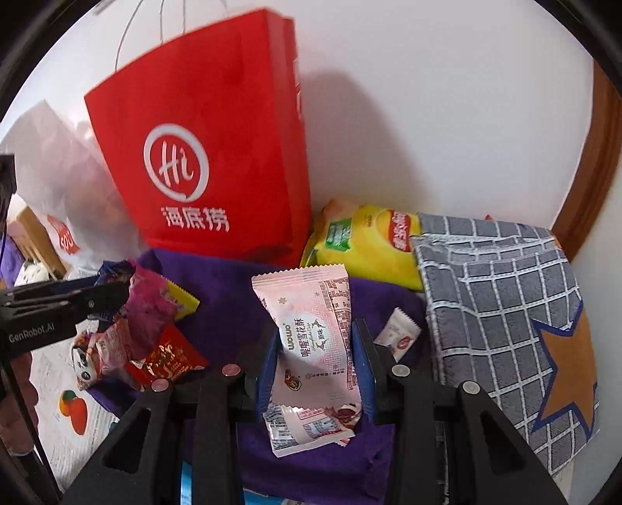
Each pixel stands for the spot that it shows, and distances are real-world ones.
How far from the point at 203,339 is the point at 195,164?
176 millimetres

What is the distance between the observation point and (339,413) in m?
0.158

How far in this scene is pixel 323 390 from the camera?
0.372 feet

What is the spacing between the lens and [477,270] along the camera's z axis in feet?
0.744

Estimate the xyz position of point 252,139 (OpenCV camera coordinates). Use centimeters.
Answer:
(-4.7, -9.3, 15.7)

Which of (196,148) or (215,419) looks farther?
(196,148)

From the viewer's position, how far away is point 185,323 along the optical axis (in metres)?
0.238

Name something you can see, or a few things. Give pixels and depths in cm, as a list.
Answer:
- red bag (218, 155): 17.2 cm
- pink packet (317, 350): 11.5 cm

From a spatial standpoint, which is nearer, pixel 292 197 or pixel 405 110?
pixel 292 197

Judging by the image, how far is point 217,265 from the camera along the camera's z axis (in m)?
0.261

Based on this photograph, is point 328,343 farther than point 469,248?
No

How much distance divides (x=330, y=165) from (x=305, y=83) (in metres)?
0.114

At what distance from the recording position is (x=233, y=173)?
18.3 cm

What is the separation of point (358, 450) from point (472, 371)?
0.113m

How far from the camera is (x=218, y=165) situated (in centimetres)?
17.9

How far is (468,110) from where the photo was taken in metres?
0.206

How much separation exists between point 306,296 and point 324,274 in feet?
0.055

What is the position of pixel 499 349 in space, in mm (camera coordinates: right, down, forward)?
(186, 87, 178)
